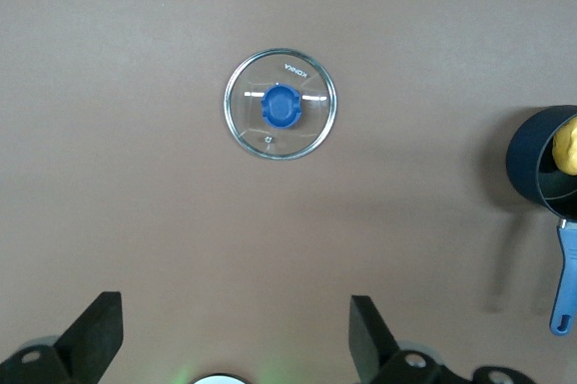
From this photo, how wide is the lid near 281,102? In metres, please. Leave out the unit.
0.172

